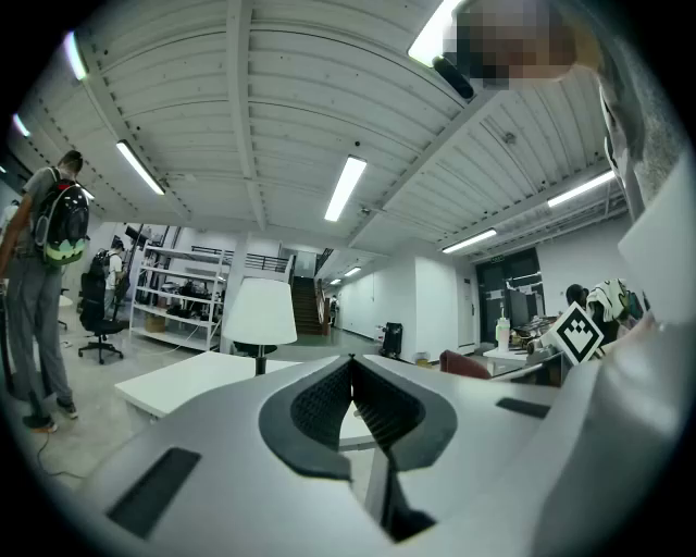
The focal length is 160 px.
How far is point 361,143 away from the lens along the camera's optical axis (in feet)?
5.146

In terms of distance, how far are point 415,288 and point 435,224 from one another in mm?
1360

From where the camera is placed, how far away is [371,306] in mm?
4764

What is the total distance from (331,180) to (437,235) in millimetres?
2567

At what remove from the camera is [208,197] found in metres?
2.359

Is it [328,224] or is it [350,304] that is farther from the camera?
[350,304]

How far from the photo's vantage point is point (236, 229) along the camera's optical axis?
3.107m

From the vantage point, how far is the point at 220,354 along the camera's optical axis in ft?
2.383

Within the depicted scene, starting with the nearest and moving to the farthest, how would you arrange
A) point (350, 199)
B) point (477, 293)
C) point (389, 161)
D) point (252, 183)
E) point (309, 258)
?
point (389, 161), point (252, 183), point (350, 199), point (477, 293), point (309, 258)

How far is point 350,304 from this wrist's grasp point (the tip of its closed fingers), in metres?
5.563

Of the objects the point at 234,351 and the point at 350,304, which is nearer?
the point at 234,351

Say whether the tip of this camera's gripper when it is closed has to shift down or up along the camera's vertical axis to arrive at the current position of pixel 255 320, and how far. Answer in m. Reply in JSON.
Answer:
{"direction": "down", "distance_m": 0.060}

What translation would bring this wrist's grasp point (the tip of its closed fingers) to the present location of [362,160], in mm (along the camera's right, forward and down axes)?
(118, 1298, -1179)

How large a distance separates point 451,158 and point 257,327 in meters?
2.457

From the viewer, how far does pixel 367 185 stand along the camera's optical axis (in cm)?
223.3

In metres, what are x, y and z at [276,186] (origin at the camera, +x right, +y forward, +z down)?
(-1.056, 2.096, -1.293)

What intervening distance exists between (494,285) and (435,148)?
12.512ft

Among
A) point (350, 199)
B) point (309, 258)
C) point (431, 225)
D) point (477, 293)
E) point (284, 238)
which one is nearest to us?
point (350, 199)

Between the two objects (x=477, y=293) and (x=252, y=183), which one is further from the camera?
(x=477, y=293)

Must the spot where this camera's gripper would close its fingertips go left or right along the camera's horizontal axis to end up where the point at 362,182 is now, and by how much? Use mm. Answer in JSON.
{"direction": "right", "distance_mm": 178}

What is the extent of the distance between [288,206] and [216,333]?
2.936 metres

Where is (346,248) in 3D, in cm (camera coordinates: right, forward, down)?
(-8.0, 385.9, -64.5)

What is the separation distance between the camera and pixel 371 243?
399.0 cm

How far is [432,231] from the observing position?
3204 millimetres

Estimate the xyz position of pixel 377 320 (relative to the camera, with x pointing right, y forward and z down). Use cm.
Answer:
(76.4, 433.9, 121.7)

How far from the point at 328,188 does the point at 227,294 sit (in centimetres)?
271.4

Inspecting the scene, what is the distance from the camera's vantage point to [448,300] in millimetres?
3474
